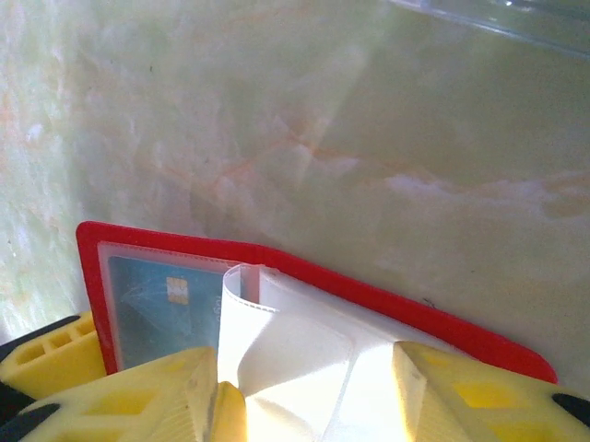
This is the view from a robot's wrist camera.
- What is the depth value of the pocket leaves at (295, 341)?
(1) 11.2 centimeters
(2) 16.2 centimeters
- (1)
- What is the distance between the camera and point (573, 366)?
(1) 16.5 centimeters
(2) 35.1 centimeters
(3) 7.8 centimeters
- (3)
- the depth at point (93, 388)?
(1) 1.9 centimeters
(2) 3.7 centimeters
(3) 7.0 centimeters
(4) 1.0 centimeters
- (3)
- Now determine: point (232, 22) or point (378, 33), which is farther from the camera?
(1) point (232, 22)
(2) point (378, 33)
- (1)
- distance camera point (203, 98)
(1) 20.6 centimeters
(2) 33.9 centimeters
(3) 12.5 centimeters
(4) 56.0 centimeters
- (3)
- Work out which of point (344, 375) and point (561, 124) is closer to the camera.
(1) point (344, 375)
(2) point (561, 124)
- (2)
